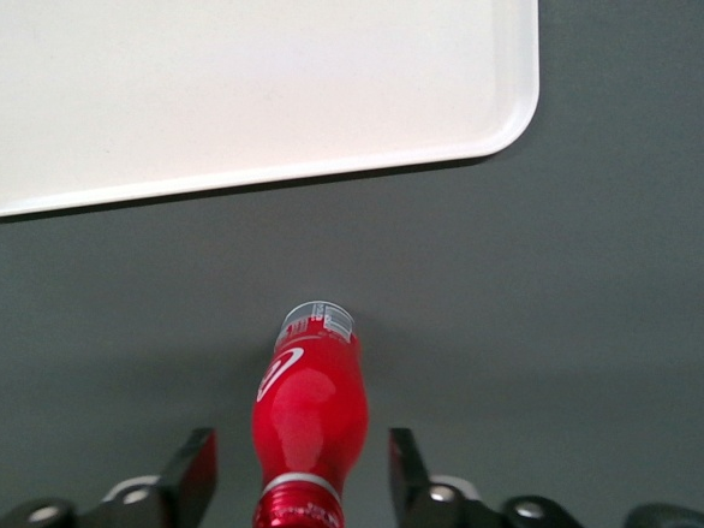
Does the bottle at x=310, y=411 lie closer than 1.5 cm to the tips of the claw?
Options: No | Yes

No

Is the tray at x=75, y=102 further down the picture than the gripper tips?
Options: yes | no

no

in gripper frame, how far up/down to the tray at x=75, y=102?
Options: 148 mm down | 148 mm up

148 mm up

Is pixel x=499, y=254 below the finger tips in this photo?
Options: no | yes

no

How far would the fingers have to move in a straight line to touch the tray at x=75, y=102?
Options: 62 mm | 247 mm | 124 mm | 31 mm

247 mm

